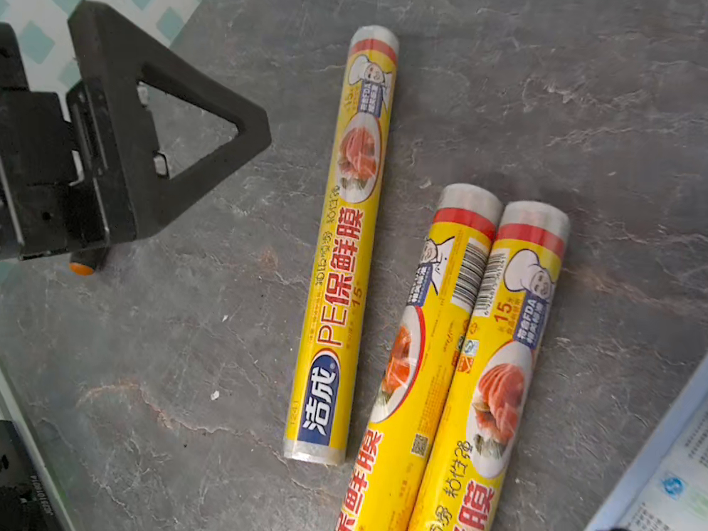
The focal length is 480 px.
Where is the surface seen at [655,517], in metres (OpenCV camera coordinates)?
(0.130, 0.102, 0.199)

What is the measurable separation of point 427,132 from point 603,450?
9.58 inches

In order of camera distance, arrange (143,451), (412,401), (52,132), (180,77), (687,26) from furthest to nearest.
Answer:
(143,451), (687,26), (412,401), (180,77), (52,132)

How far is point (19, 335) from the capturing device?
1.662 ft

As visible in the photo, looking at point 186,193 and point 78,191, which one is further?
point 186,193

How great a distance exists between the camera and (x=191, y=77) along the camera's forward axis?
19.1 cm

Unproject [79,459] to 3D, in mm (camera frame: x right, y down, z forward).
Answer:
(-241, 159, 407)

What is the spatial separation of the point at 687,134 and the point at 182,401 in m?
0.40

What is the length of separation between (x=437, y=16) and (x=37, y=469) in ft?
1.70

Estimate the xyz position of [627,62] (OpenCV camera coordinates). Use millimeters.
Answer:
(185, -126, 334)

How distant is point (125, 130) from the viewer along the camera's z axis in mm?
168

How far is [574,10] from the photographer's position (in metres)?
0.37

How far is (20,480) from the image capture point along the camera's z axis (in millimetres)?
415

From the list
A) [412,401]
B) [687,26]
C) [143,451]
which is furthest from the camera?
[143,451]

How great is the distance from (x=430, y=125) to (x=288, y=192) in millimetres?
130

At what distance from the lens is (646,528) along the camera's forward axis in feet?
0.65

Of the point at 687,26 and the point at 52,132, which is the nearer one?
the point at 52,132

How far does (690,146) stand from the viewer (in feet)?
0.97

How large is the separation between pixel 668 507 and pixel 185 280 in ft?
1.25

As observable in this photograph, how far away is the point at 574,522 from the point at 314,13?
466 mm

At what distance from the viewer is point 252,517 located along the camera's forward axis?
1.056 feet

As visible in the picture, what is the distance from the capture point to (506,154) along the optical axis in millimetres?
347

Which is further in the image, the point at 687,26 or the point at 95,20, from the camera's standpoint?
the point at 687,26
